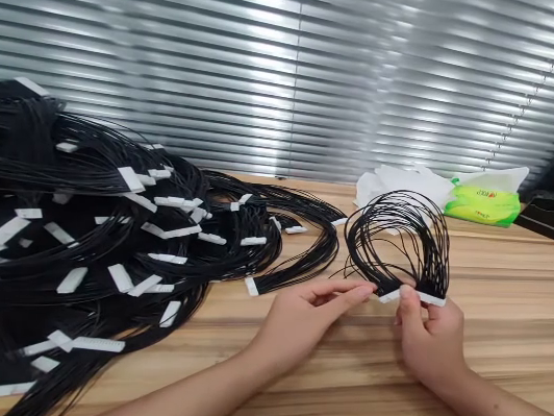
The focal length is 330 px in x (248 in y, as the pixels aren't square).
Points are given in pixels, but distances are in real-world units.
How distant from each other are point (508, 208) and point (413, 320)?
38.7cm

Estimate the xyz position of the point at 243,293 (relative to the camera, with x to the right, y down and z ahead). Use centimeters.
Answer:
(-3.3, 12.2, 37.2)

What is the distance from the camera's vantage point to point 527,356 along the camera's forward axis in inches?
11.07

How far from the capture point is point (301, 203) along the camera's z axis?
530 mm

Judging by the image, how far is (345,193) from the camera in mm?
545

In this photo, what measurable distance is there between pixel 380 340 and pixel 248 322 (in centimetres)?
13.6

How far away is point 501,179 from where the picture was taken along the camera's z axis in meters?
0.48

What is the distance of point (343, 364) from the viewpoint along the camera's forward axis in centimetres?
29.0

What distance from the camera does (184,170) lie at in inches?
18.35

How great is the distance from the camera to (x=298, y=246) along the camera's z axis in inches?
17.11

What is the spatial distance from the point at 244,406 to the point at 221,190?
36.8cm

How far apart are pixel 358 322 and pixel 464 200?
344 mm

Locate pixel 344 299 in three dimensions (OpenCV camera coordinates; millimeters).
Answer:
(57, 104, 270)

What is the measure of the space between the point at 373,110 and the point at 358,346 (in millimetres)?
463

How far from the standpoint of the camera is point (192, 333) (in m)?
0.34

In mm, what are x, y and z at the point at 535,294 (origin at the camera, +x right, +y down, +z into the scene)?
(355, 158, 363)

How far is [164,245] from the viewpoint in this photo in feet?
1.20
